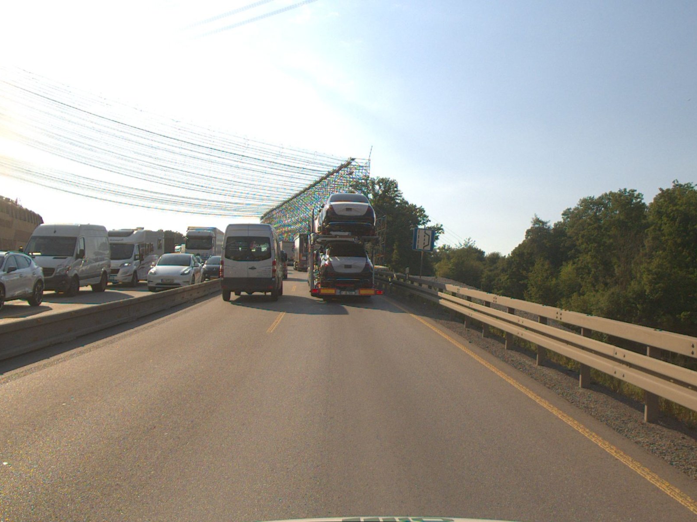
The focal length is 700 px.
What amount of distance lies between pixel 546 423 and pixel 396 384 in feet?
7.51

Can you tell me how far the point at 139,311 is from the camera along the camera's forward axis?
17.5 meters

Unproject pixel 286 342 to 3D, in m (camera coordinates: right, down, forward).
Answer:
(-1.12, 1.42, 12.82)

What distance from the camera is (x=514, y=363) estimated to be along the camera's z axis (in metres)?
10.8

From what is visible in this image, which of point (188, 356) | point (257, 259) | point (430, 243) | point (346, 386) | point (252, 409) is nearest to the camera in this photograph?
point (252, 409)

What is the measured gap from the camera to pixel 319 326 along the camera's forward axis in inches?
635

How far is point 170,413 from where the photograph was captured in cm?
698

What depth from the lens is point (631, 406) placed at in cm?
781

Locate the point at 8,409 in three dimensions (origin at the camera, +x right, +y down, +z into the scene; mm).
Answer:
(-3375, 1407, 7055)

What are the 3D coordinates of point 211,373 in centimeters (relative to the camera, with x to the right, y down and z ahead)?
(-182, 143, 944)

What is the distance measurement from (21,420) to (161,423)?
1300 millimetres

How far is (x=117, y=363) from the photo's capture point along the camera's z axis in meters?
10.2

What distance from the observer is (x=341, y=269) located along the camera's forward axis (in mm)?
24092

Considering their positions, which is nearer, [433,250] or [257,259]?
[257,259]

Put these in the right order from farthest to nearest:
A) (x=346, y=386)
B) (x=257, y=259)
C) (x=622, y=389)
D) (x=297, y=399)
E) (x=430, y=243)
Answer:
(x=430, y=243)
(x=257, y=259)
(x=622, y=389)
(x=346, y=386)
(x=297, y=399)

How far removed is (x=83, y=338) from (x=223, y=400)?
664cm

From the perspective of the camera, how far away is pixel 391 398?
7925 mm

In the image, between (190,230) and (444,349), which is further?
(190,230)

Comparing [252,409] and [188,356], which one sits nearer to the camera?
[252,409]

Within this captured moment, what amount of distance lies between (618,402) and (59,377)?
22.1 ft

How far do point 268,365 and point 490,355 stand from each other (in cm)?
384

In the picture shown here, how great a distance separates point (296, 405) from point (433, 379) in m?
2.35

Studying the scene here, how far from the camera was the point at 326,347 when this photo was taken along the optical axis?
40.1 ft
